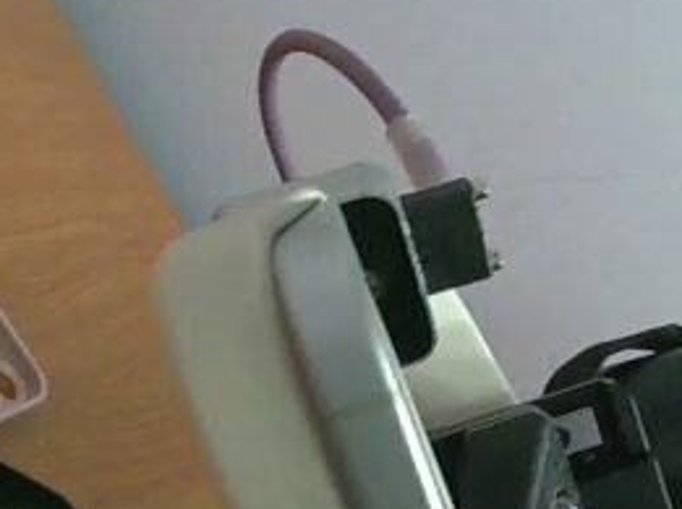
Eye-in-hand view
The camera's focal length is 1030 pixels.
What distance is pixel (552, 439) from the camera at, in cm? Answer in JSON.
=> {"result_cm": 20.9}
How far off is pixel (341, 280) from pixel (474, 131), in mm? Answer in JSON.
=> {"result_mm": 700}
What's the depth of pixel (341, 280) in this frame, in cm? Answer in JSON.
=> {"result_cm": 9.8}
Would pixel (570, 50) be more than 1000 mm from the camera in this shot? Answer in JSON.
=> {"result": false}
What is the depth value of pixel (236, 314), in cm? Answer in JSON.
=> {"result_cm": 9.9}
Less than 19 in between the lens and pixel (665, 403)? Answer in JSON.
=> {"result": true}
